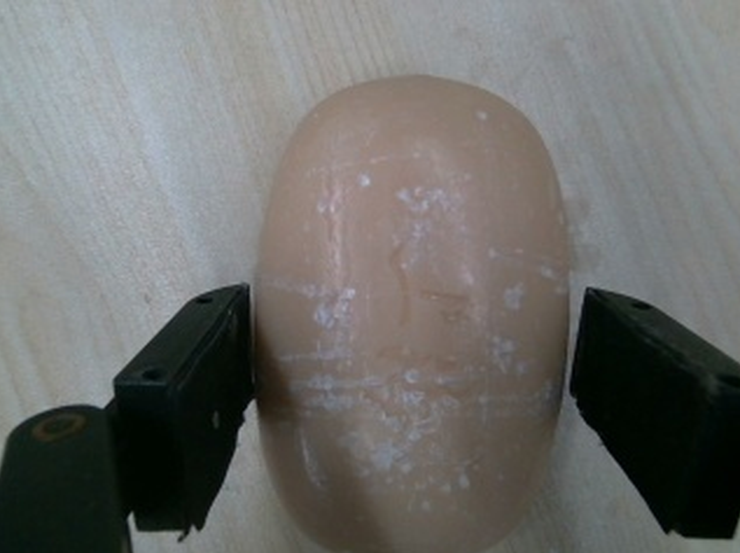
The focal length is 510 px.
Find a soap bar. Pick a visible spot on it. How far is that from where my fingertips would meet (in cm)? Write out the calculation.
Where the fingertips would meet: pixel (403, 318), depth ≈ 11.2 cm
Soap bar: pixel (409, 283), depth ≈ 7.3 cm
Forward = object depth − fingertip depth = 7.3 − 11.2 = -3.9 cm
Right of the fingertips ≈ -0.2 cm
Down from the fingertips ≈ -0.8 cm
Straight-line distance = √(forward² + right² + down²) = √((-3.9)² + (-0.2)² + (-0.8)²) = 4.0 cm
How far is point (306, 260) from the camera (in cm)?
7.6
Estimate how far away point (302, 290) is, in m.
0.076
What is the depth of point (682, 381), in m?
0.067
